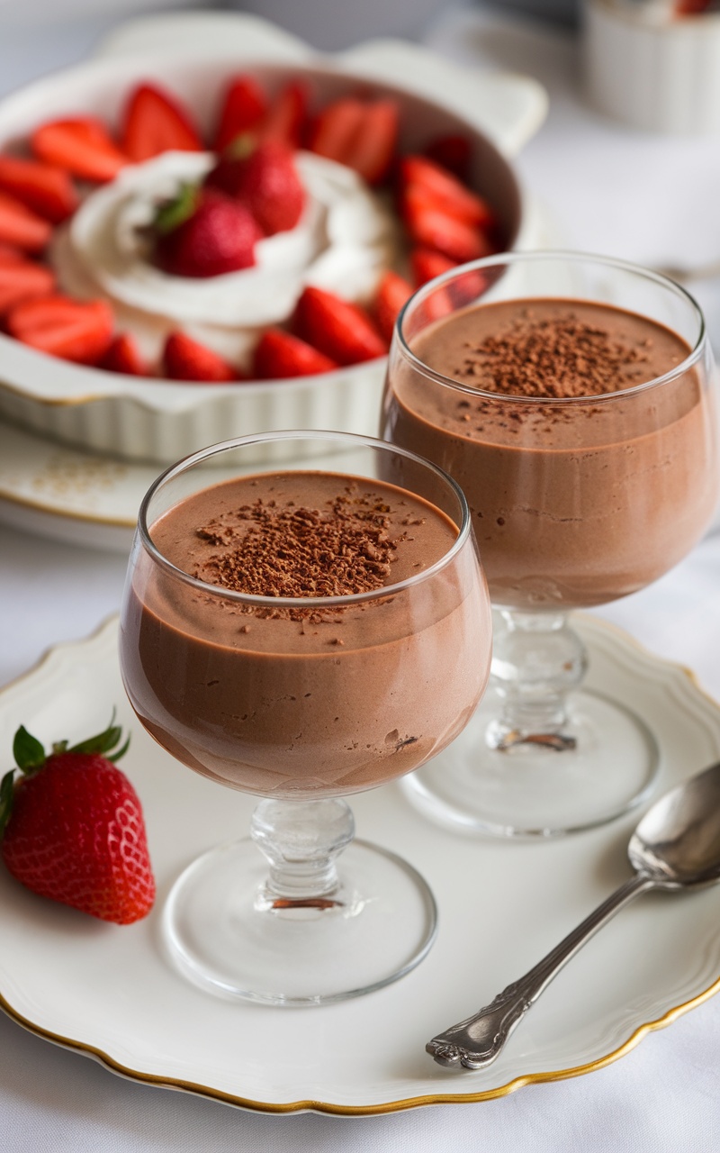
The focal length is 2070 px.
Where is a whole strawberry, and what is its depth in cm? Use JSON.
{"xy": [204, 234], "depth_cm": 68.7}
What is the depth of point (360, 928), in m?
0.495
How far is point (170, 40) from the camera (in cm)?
81.0
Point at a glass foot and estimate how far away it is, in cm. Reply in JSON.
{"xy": [299, 930], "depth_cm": 49.6}
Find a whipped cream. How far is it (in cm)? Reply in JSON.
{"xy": [231, 297], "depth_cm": 68.5}
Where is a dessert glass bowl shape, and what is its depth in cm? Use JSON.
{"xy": [304, 695], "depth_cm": 43.6}
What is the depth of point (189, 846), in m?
0.515
